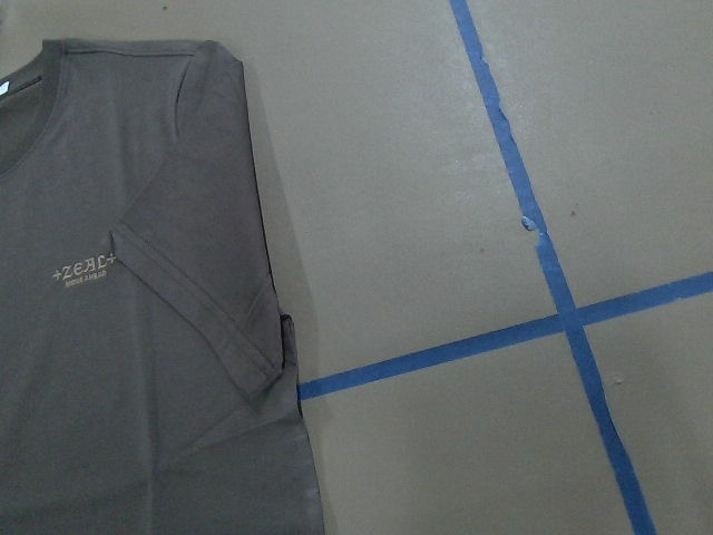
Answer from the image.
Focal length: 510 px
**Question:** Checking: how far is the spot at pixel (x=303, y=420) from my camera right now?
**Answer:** 30.9 cm

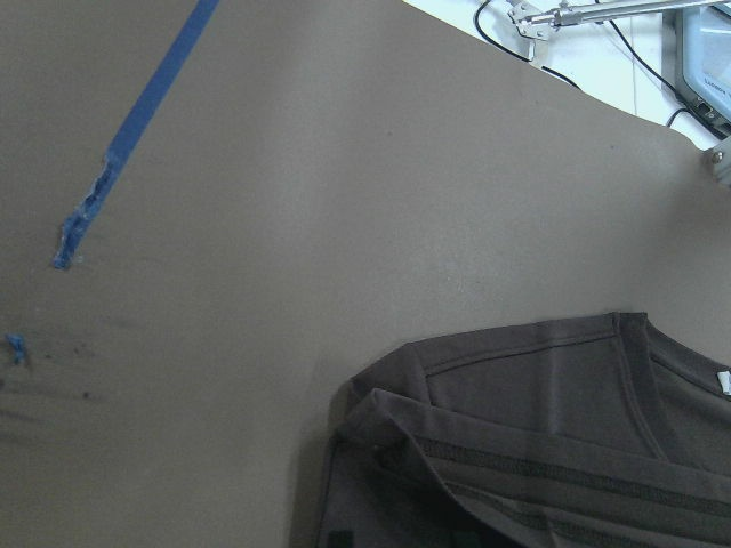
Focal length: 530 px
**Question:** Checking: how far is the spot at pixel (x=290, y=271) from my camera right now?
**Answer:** 25.2 cm

